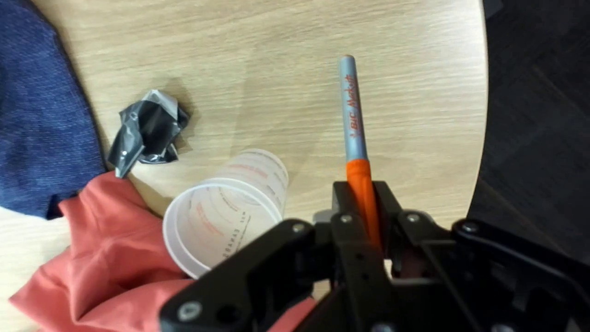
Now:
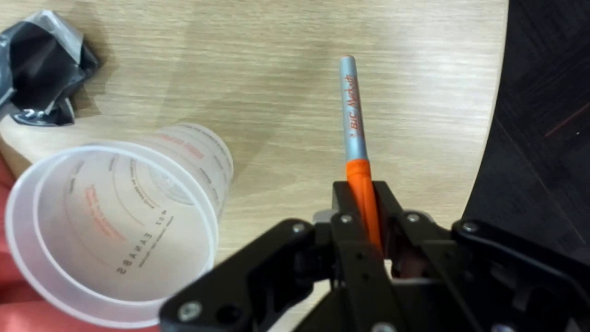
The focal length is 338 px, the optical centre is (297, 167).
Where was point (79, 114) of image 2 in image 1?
[179, 152]
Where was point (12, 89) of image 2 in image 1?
[143, 146]
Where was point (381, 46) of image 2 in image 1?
[387, 73]
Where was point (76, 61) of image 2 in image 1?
[175, 118]
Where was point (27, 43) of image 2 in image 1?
[146, 113]
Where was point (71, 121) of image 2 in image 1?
[176, 158]
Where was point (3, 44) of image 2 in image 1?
[135, 119]
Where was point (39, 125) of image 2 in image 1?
[156, 163]
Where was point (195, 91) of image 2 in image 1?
[254, 125]
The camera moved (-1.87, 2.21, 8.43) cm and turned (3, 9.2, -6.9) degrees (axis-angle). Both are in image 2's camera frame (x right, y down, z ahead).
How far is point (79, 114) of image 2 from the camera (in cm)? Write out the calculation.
Same point in image 1: (179, 152)
Lens distortion: small
Corrected for the turn = (179, 152) rotated by (-3, -9.2, 6.9) degrees = (116, 151)
Shift in x = 116 - 79 = 37 px
Pixels from centre = 116 - 297 = -181 px
Depth = (focal length * move right - pixels from centre * move ahead) / shift = (338 * (-1.87) - (-181) * 8.43) / 37 = (-632.06 - (-1525.83)) / 37 = 893.77 / 37 = 24.2 cm
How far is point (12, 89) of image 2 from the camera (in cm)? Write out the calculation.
Same point in image 1: (143, 146)
Lens distortion: small
Corrected for the turn = (143, 146) rotated by (-3, -9.2, 6.9) degrees = (75, 139)
Shift in x = 75 - 12 = 63 px
Pixels from centre = 75 - 297 = -222 px
Depth = (focal length * move right - pixels from centre * move ahead) / shift = (338 * (-1.87) - (-222) * 8.43) / 63 = (-632.06 - (-1871.46)) / 63 = 1239.4 / 63 = 19.7 cm
